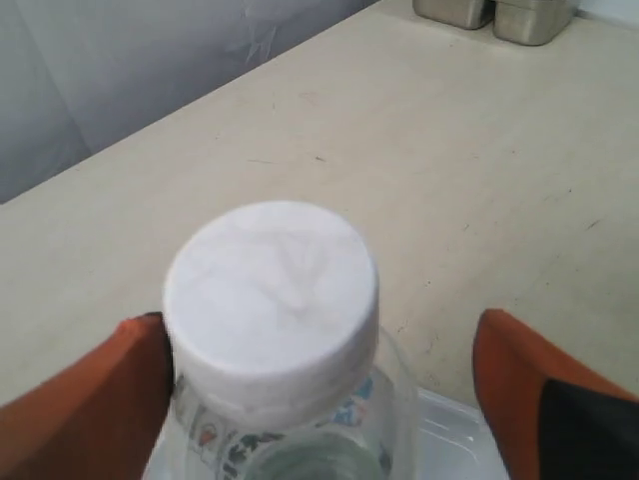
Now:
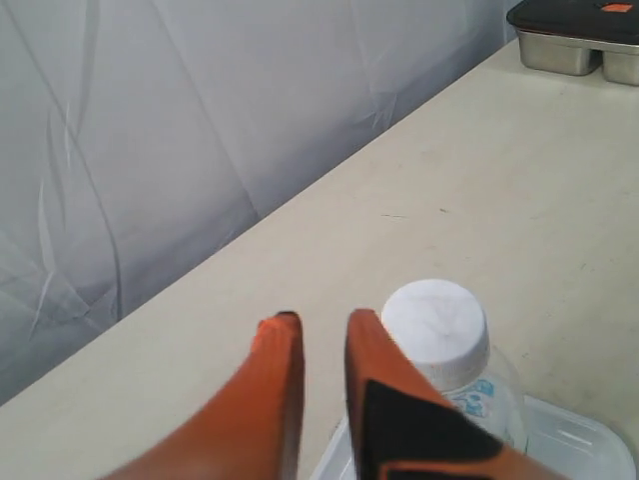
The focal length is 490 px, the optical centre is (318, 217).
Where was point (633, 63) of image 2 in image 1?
[524, 18]
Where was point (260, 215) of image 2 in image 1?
[91, 150]
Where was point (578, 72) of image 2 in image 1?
[469, 25]
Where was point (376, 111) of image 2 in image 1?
[252, 41]
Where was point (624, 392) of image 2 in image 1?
hidden
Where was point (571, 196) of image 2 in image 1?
[457, 151]
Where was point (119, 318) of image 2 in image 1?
out of view
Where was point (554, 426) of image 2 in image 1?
[431, 415]
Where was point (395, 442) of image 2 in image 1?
on the gripper
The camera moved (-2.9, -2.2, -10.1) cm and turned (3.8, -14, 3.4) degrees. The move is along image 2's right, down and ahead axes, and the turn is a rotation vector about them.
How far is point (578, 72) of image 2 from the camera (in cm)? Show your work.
In image 1: (469, 25)
Lens distortion: small
Without the rotation = (469, 25) rotated by (-3.8, 14, -3.4) degrees = (595, 30)
Parallax in y = 30 − 72 = -42 px
Pixels from centre = 30 − 217 = -187 px
Depth = (focal length × move down − pixels from centre × move ahead) ÷ parallax = (490 × (-2.2) − (-187) × (-10.1)) ÷ (-42) = (-1078 − 1888.7) ÷ (-42) = -2966.7 ÷ (-42) = 70.6 cm
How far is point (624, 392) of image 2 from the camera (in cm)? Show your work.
In image 1: hidden, so can't triangulate
Estimated depth ≈ 37.1 cm
